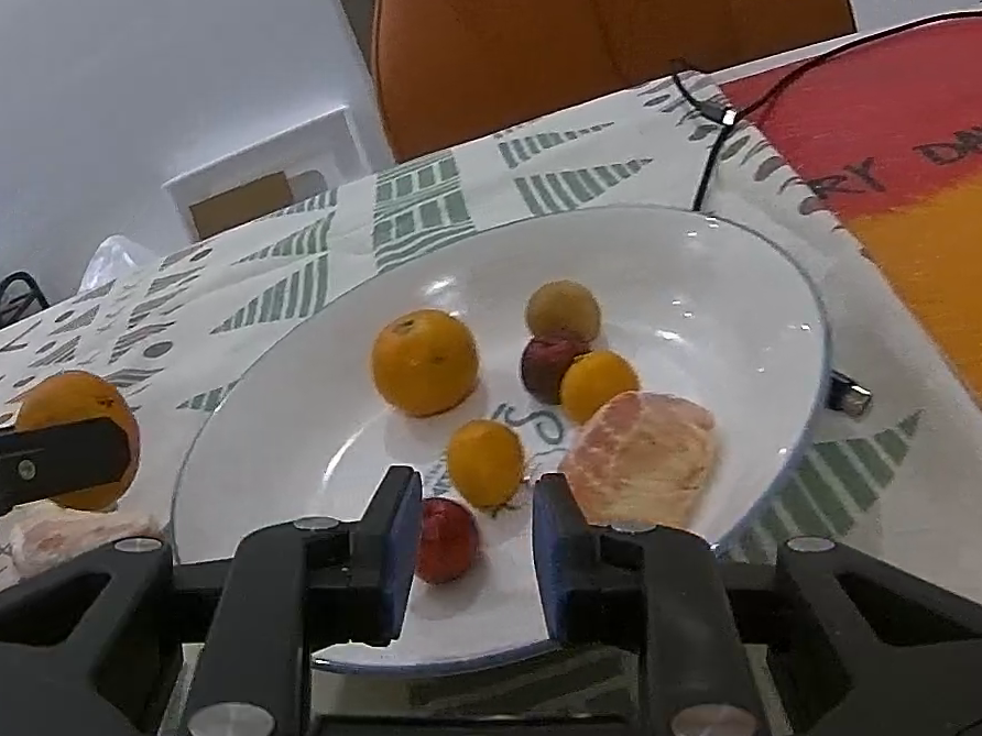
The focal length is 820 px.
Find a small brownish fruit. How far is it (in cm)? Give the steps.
Location: (558, 307)
Opposite edges: (527, 305), (600, 315)
Size in the image = sqrt((600 - 527)**2 + (315 - 305)**2) = 74 px
Real size ~ 2.6 cm
Depth = focal length * real size / size in the image = 820 * 2.6 / 74 = 28.8 cm
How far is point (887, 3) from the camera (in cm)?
112.1
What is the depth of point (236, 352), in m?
0.394
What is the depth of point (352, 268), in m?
0.431
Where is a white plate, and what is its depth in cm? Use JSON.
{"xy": [717, 322], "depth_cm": 25.1}
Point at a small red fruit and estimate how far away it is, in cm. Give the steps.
Location: (448, 530)
Opposite edges: (443, 582), (453, 500)
Size in the image = sqrt((453 - 443)**2 + (582 - 500)**2) = 83 px
Real size ~ 2.3 cm
Depth = focal length * real size / size in the image = 820 * 2.3 / 83 = 22.7 cm
